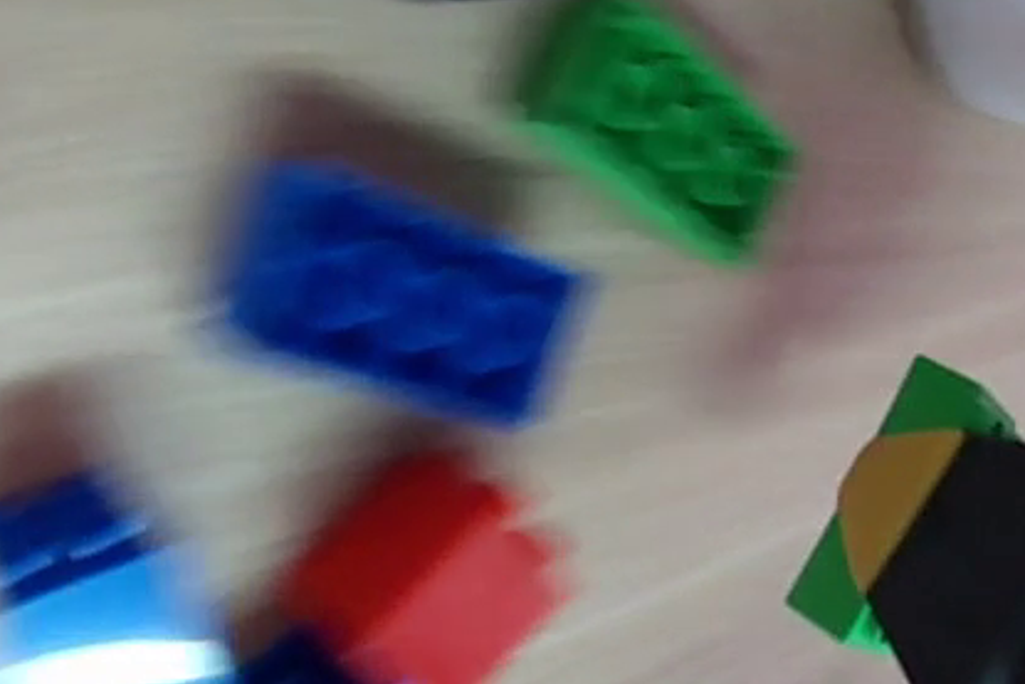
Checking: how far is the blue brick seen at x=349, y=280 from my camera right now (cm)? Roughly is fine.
It's roughly 17 centimeters from the lens.

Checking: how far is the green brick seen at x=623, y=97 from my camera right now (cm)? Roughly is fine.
It's roughly 19 centimeters from the lens.

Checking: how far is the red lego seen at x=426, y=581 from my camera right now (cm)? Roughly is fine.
It's roughly 18 centimeters from the lens.

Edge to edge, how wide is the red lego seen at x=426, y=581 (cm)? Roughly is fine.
Roughly 4 centimeters.

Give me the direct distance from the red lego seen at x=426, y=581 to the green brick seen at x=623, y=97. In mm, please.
98 millimeters

